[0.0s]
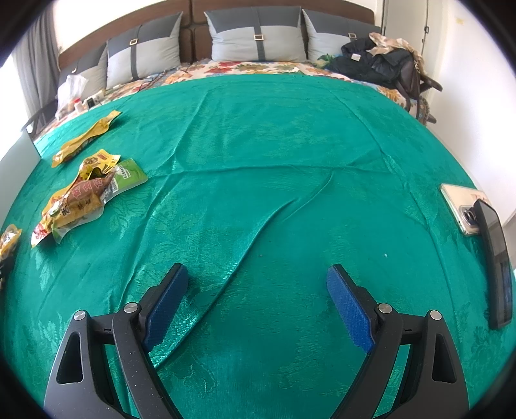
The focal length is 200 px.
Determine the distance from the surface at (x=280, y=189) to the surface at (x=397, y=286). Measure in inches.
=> ~4.6 inches
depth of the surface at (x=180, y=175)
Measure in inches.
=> ~6.8 inches
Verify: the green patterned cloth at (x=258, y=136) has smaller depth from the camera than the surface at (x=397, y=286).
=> no
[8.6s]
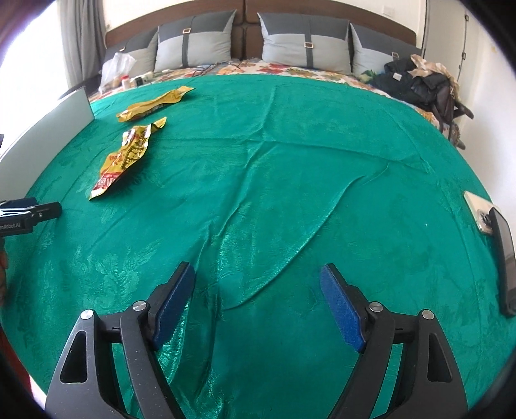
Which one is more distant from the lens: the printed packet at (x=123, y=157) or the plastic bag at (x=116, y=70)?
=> the plastic bag
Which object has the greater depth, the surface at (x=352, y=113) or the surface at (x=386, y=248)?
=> the surface at (x=352, y=113)
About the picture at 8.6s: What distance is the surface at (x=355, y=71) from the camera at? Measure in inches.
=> ~34.8 inches
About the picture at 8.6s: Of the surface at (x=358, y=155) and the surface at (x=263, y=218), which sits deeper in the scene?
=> the surface at (x=358, y=155)
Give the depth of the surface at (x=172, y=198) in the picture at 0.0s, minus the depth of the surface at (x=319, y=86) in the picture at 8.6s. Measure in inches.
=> -9.2 inches
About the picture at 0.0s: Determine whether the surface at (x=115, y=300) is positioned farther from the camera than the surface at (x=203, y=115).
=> no
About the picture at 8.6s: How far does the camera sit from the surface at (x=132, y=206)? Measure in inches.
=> ~6.1 inches
